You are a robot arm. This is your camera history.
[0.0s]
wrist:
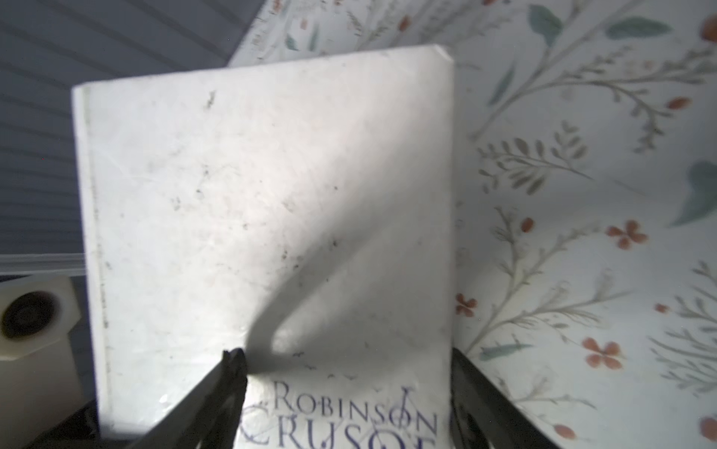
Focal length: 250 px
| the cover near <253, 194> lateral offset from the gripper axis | left: 3.1 cm |
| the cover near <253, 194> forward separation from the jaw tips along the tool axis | 2.2 cm |
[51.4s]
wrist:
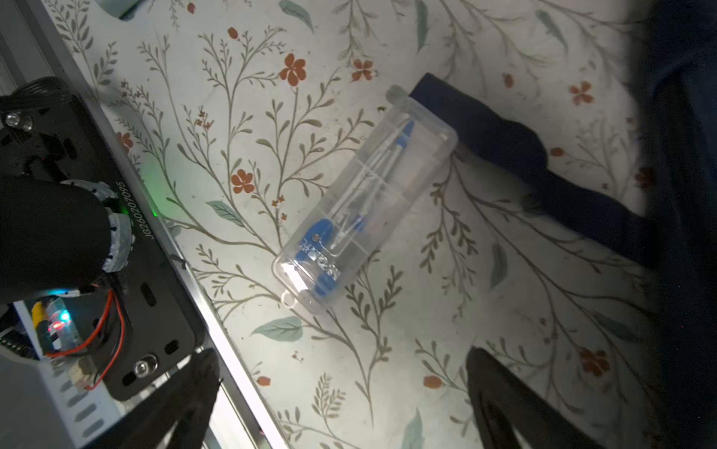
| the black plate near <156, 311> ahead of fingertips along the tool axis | 5.9 cm |
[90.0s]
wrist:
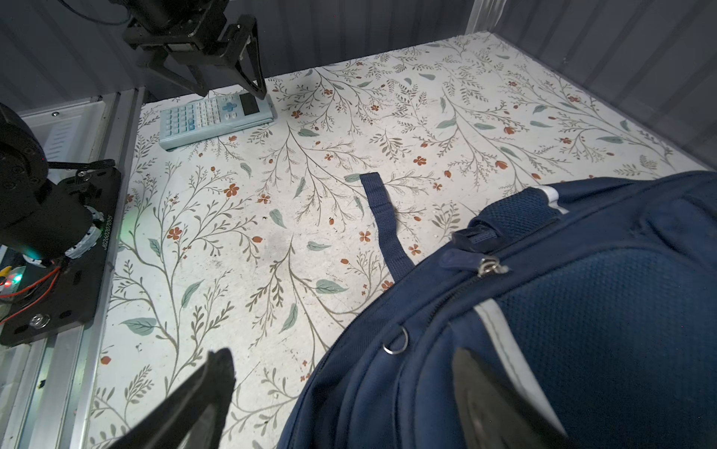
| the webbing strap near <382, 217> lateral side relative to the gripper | right |
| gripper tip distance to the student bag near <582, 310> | 10.9 cm |
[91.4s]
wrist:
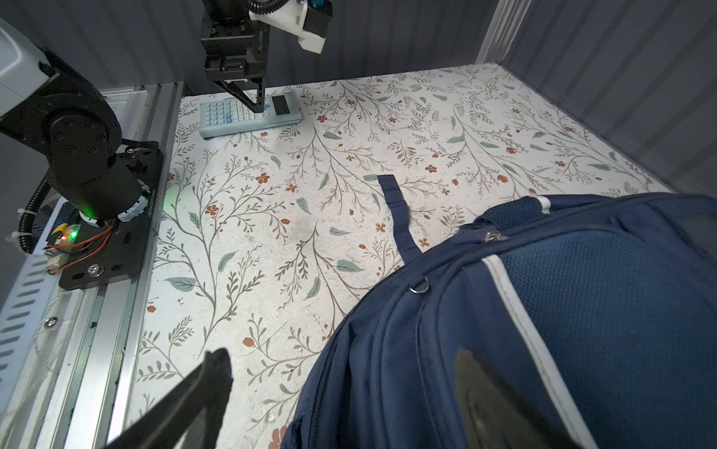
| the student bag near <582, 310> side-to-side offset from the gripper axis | right: 13.6 cm |
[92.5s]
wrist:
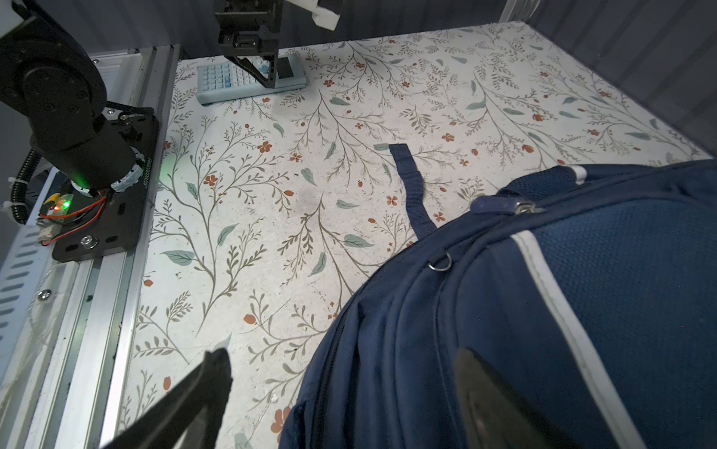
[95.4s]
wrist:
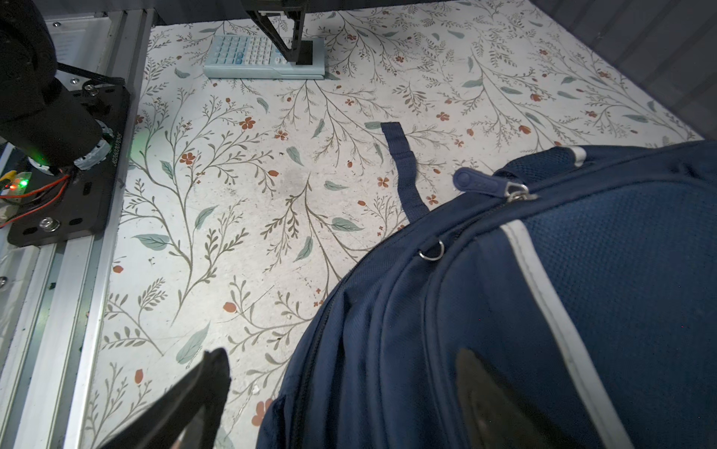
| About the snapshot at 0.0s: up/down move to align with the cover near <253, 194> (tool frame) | up: 5.4 cm |
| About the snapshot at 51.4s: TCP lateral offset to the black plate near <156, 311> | left: 12.0 cm |
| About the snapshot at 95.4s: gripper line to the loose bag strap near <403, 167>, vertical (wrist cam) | up: 1.2 cm |
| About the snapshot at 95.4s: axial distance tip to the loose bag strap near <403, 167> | 20.0 cm |
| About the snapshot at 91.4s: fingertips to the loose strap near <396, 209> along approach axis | 22.3 cm |
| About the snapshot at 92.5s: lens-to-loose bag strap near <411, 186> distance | 28.2 cm |
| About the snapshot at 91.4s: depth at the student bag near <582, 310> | 14.3 cm |
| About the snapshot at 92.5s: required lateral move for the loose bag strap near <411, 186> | right |
